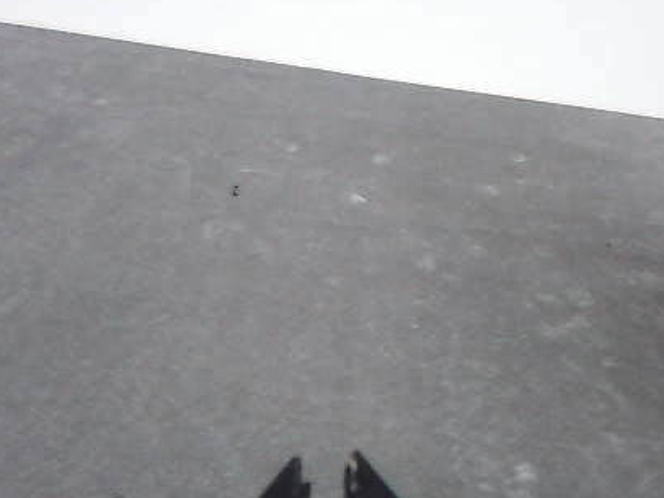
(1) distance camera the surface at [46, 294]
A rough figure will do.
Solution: Its depth is about 35 centimetres.
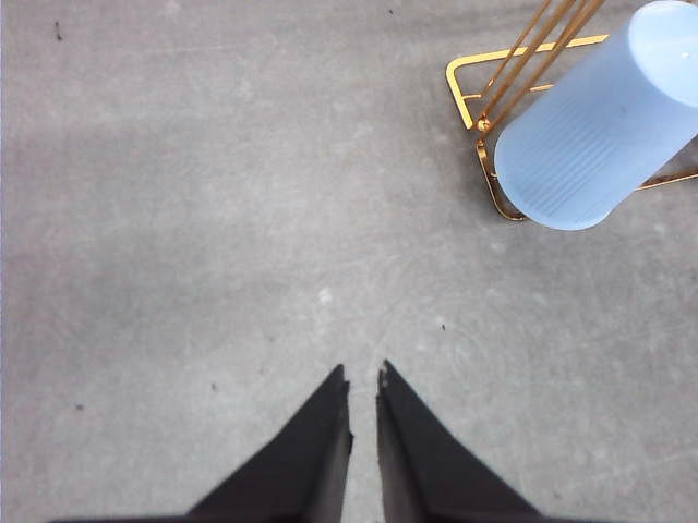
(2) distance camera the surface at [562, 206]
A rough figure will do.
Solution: Its depth is about 29 centimetres.
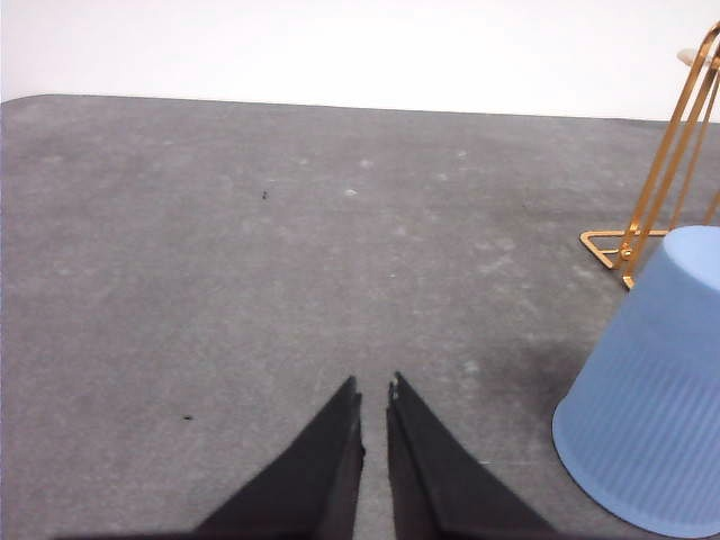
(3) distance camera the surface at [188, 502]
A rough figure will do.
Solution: Its depth is about 21 centimetres.
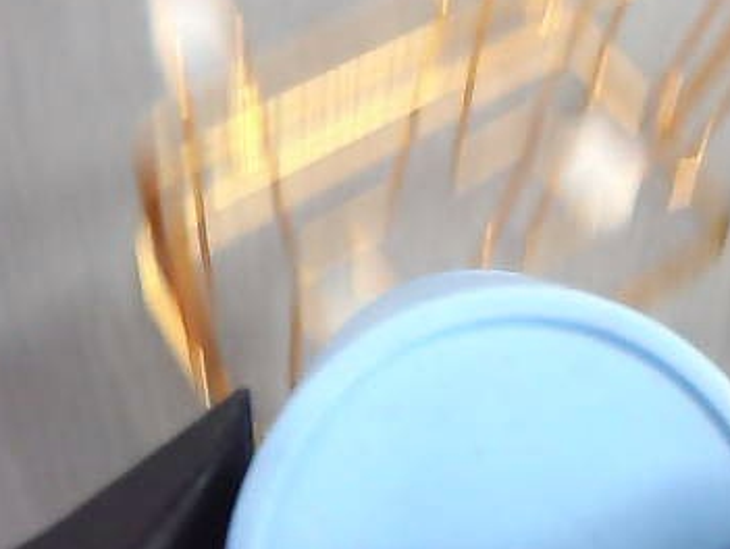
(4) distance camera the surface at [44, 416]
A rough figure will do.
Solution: Its depth is about 39 centimetres.
